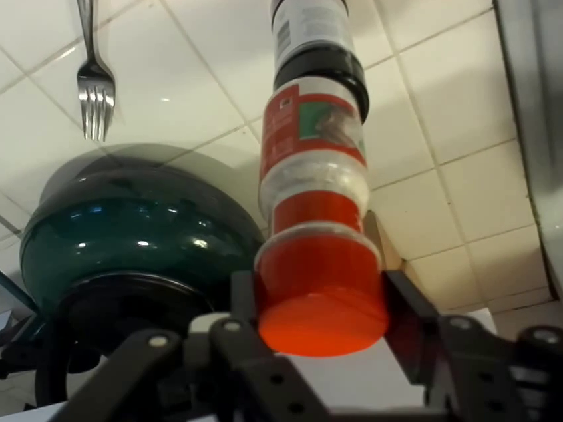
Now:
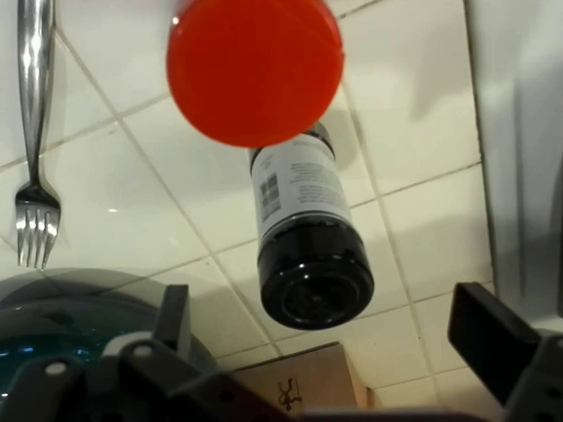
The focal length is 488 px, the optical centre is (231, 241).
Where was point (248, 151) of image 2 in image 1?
[271, 10]
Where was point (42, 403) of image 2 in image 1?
on the gripper
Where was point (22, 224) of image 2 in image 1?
[84, 97]
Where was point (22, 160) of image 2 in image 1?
[80, 40]
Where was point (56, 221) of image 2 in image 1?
[112, 97]
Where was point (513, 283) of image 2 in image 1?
[540, 139]
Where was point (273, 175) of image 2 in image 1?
[287, 21]
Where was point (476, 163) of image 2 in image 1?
[489, 9]
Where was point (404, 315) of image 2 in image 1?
[432, 179]
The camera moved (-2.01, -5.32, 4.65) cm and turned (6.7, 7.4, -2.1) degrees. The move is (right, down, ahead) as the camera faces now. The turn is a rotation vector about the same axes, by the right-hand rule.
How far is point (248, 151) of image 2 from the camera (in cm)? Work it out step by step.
Same point in image 1: (271, 10)
Lens distortion: small
Corrected for the turn = (271, 10) rotated by (-6.7, -7.4, 2.1) degrees = (214, 78)
Shift in y = 78 - 151 = -73 px
Pixels from centre = 78 - 241 = -163 px
Depth = (focal length * move down - pixels from centre * move ahead) / shift = (488 * (-5.32) - (-163) * 4.65) / (-73) = (-2596.16 - (-757.95)) / (-73) = -1838.21 / (-73) = 25.2 cm
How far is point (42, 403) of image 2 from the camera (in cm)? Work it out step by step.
Same point in image 1: it moves with the camera, so can't triangulate
Depth ~ 9.5 cm
